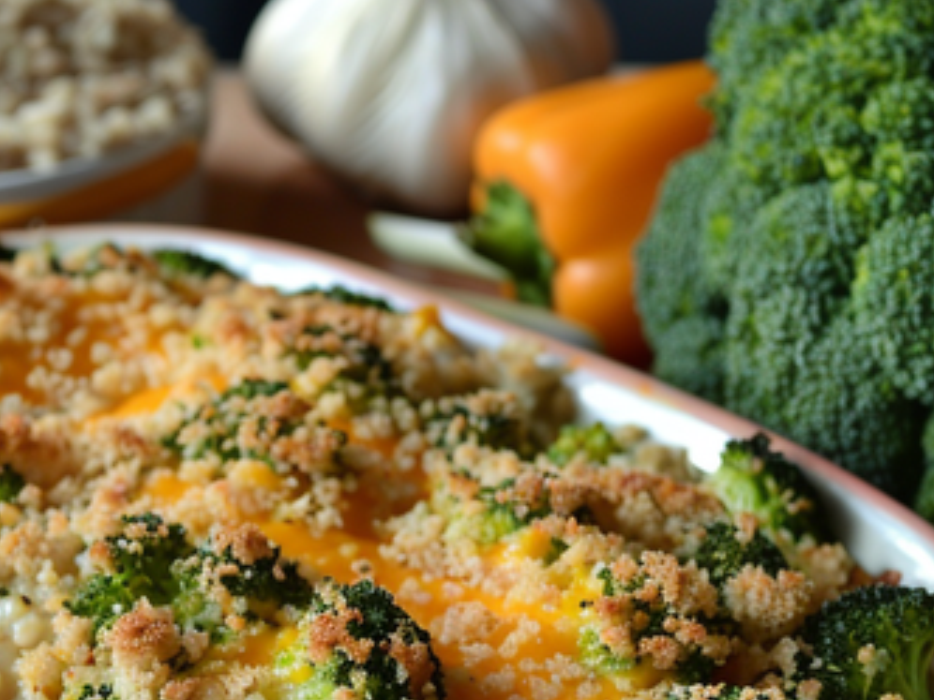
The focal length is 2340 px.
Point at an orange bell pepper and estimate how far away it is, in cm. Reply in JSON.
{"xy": [583, 189], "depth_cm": 71.4}
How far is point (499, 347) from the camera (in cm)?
57.6
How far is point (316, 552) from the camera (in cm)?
49.3
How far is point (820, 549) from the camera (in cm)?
50.2
